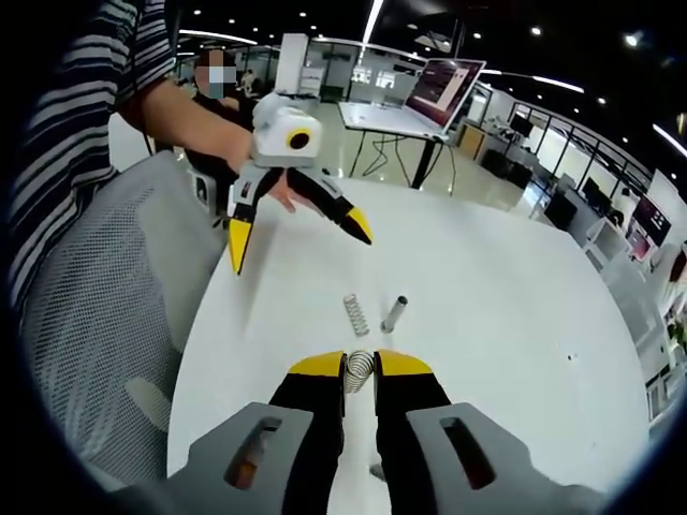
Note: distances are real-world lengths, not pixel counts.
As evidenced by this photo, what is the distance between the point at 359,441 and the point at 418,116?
2.526ft

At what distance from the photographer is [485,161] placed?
4012 millimetres

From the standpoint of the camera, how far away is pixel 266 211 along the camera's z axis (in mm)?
386

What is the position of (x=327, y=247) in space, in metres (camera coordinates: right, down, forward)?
(-0.038, -0.010, 0.344)

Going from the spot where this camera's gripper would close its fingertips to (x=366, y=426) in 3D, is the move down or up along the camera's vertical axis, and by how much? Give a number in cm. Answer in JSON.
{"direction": "down", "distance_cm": 10.2}

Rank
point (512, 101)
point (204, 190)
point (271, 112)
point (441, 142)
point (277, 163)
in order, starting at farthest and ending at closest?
point (512, 101) > point (204, 190) > point (441, 142) > point (277, 163) > point (271, 112)

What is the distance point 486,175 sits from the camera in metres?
3.805

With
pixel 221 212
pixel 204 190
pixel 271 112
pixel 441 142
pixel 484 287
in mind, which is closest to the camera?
pixel 271 112

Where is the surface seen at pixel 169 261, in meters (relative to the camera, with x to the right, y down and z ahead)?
(-0.224, 0.009, 0.210)

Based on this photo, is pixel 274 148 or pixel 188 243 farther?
pixel 188 243

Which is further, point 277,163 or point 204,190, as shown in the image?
point 204,190

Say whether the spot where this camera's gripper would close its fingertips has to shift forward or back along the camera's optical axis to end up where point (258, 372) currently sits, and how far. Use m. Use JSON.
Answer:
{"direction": "forward", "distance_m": 0.065}

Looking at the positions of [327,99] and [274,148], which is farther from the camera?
[327,99]

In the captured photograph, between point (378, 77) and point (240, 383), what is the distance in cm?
540.4

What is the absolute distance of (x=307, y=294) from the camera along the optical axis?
275 mm

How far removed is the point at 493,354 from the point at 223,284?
37.1 centimetres

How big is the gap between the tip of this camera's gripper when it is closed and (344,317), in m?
0.136

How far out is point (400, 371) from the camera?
8.3 cm

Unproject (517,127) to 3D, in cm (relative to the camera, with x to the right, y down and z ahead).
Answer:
(337.4, -258.3, 317.6)

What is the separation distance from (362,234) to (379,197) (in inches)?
9.49

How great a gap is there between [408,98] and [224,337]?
0.887 m

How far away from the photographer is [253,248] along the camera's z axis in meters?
0.315

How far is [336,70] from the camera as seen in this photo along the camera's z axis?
370.8 centimetres

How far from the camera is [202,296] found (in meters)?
0.256

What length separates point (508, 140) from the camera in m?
3.635

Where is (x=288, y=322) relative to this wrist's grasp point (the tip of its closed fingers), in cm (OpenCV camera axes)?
(-7.7, 1.6, 11.6)

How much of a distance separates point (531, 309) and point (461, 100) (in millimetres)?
495
